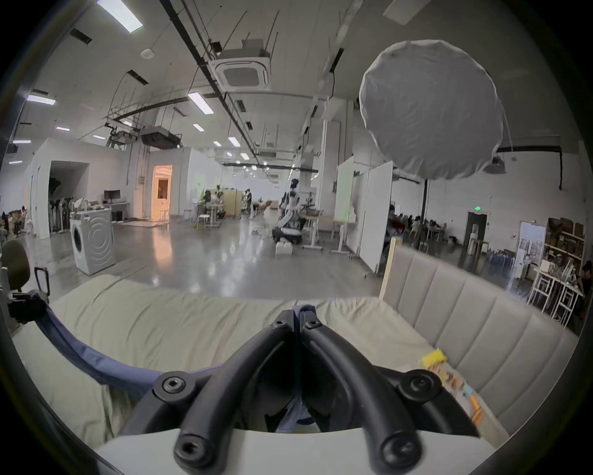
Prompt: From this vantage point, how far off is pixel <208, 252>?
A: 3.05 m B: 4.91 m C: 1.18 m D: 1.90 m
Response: A

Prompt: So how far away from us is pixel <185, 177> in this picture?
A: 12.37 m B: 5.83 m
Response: B

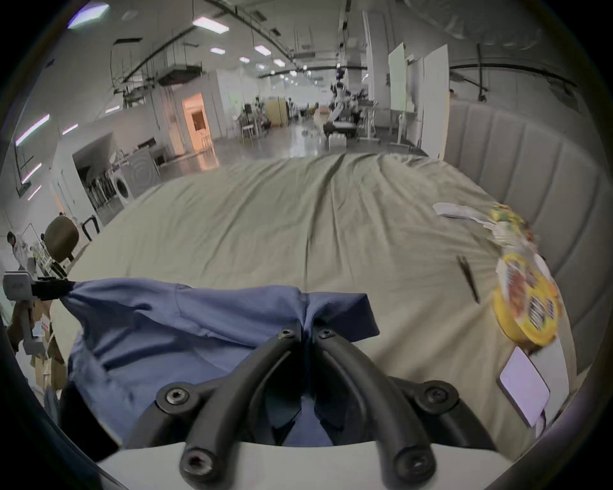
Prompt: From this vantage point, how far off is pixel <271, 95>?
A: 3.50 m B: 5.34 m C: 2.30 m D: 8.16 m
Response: B

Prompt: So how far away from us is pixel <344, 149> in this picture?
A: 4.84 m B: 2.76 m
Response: B

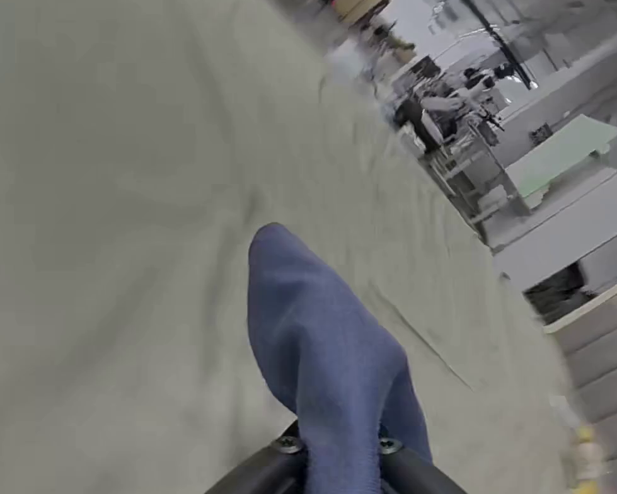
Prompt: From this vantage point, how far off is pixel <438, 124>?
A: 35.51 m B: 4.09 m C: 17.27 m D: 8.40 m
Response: B

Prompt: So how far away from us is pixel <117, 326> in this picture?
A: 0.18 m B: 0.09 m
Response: A

